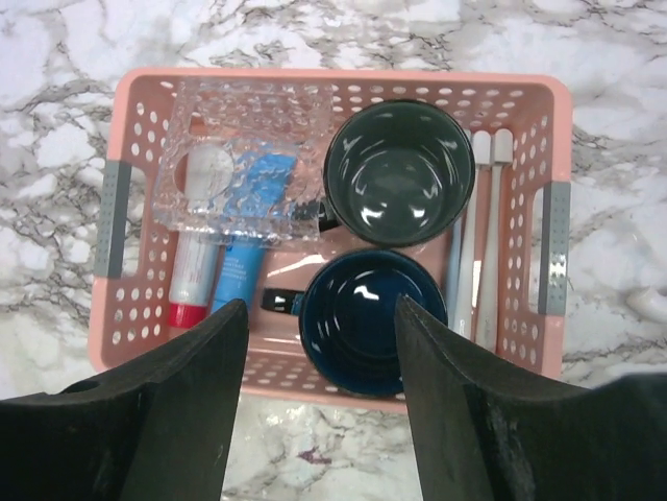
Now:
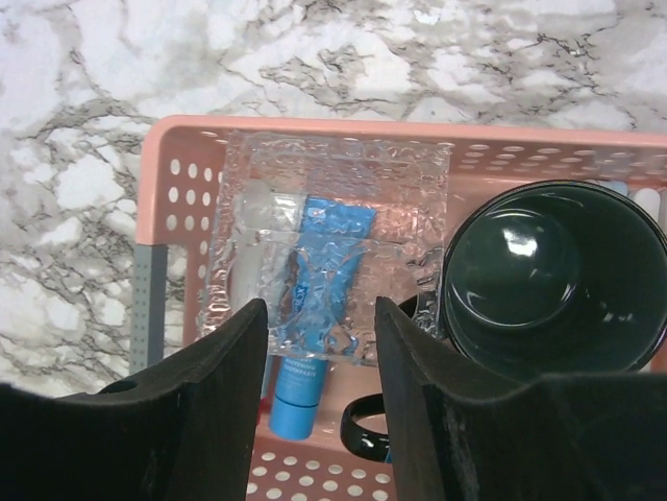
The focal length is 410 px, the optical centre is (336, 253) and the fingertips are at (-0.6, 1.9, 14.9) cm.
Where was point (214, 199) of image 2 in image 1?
[168, 145]
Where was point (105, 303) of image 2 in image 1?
[73, 244]
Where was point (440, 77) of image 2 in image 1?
[342, 63]
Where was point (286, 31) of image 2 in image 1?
[230, 31]
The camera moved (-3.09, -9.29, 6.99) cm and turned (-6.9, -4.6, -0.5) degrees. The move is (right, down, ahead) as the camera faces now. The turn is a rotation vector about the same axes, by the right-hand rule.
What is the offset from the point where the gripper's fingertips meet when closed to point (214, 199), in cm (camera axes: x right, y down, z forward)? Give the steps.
Same point in image 1: (168, 145)
Lens distortion: small
Corrected for the turn = (168, 145) rotated by (6.9, 4.6, 0.5) degrees = (201, 93)
Shift in y = 93 − 199 = -106 px
Pixels from centre = 93 − 253 = -160 px
Depth = (focal length × move down − pixels from centre × move ahead) ÷ shift = (410 × (-9.29) − (-160) × 6.99) ÷ (-106) = (-3808.9 − (-1118.4)) ÷ (-106) = -2690.5 ÷ (-106) = 25.4 cm
Right of the camera = (x − centre x) × depth ÷ focal length = (214 − 336) × 25.4 ÷ 410 = -7.6 cm
Down from the camera = (y − centre y) × depth ÷ focal length = (199 − 253) × 25.4 ÷ 410 = -3.3 cm
From the fingertips = (right, down, depth) − fingertips = (-7.6, -3.3, 25.4) − (-0.6, 1.9, 14.9) = (-7.0, -5.2, 10.5) cm
Between the fingers? no
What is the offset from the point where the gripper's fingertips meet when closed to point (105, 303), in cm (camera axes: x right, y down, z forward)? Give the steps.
Same point in image 1: (73, 244)
Lens distortion: small
Corrected for the turn = (73, 244) rotated by (6.9, 4.6, 0.5) degrees = (115, 194)
Shift in y = 194 − 303 = -109 px
Pixels from centre = 194 − 253 = -59 px
Depth = (focal length × move down − pixels from centre × move ahead) ÷ shift = (410 × (-9.29) − (-59) × 6.99) ÷ (-109) = (-3808.9 − (-412.41)) ÷ (-109) = -3396.49 ÷ (-109) = 31.2 cm
Right of the camera ≈ -17.8 cm
Down from the camera ≈ 3.8 cm
From the fingertips = (right, down, depth) − fingertips = (-17.8, 3.8, 31.2) − (-0.6, 1.9, 14.9) = (-17.2, 1.9, 16.3) cm
Between the fingers? no
